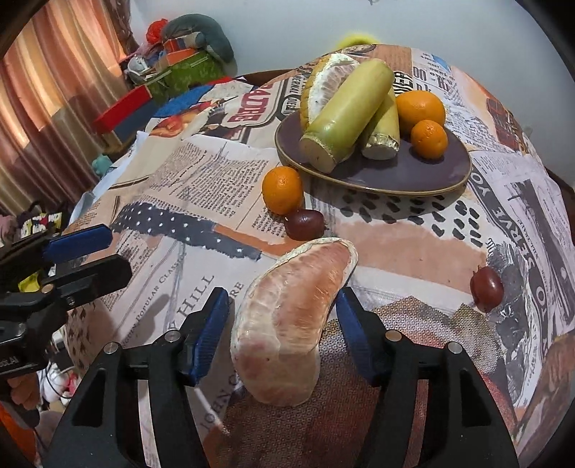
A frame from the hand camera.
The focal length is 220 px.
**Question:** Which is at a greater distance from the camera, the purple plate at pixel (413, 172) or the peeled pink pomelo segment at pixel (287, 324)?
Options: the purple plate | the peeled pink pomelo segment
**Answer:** the purple plate

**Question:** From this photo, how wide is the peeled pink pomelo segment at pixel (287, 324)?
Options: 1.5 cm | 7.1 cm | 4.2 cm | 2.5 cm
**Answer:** 4.2 cm

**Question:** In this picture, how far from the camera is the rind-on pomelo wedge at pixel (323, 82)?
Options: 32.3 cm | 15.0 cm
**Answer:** 15.0 cm

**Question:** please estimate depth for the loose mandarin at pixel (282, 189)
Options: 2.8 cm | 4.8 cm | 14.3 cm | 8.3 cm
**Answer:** 14.3 cm

